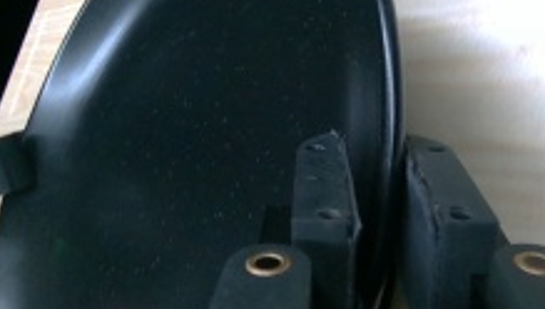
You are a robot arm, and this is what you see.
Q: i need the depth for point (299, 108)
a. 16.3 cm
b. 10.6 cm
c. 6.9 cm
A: a
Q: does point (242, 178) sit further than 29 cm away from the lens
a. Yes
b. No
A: b
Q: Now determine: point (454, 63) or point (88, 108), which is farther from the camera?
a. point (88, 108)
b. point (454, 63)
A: a
